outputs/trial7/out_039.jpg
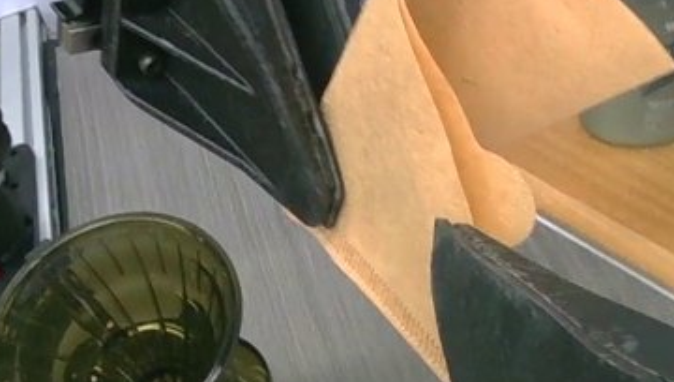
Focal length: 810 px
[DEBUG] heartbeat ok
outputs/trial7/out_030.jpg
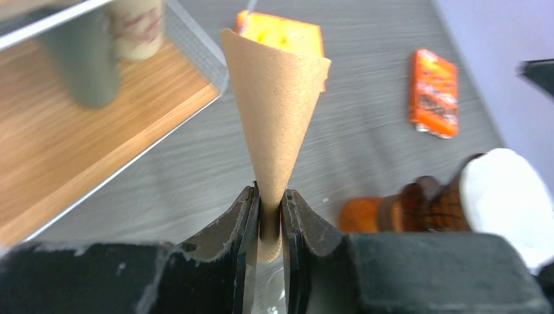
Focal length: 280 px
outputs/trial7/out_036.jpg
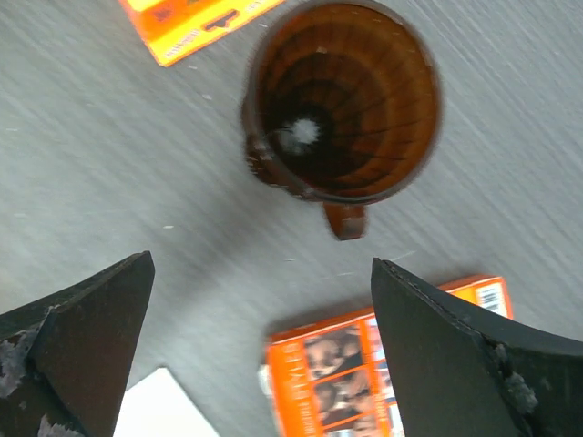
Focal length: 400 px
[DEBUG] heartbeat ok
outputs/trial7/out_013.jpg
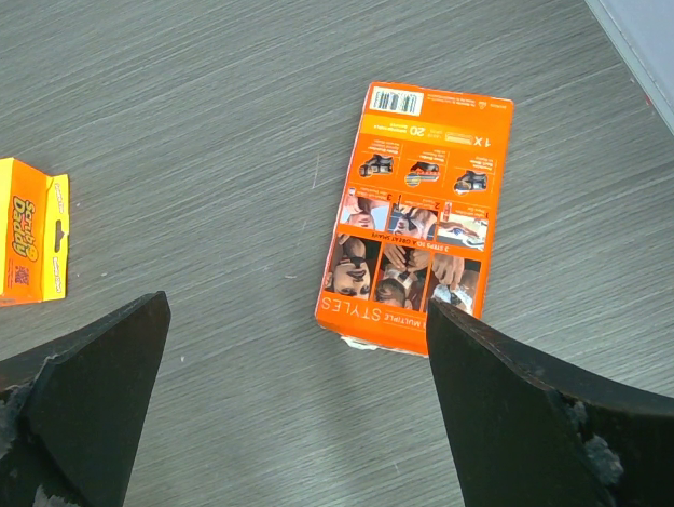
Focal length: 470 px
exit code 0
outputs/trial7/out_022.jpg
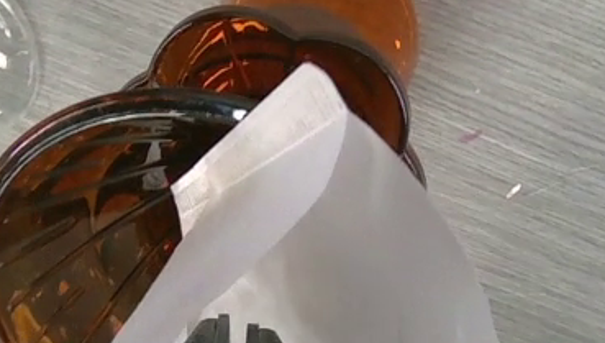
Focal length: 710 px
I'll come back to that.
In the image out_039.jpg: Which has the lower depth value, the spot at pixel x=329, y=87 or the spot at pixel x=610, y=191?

The spot at pixel x=329, y=87

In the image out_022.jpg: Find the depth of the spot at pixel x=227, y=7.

19.2 centimeters

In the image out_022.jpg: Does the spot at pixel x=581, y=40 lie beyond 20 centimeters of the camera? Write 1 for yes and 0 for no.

1

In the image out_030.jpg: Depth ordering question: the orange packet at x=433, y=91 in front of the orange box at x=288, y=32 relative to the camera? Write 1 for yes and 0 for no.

0

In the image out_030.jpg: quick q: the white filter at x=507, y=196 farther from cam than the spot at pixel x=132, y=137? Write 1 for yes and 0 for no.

0

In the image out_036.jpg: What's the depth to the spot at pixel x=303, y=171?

27.2 centimeters

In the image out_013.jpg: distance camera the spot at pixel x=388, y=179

31.9 centimeters

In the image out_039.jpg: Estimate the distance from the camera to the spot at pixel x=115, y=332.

36.5 centimeters

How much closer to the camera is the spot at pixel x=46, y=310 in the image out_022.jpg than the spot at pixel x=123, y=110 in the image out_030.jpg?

18.4 centimeters

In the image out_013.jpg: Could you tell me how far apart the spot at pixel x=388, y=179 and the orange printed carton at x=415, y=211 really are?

2.9 centimeters

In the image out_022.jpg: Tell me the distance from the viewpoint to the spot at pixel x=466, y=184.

35.3 centimeters

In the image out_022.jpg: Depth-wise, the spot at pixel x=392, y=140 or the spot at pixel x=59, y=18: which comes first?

The spot at pixel x=392, y=140

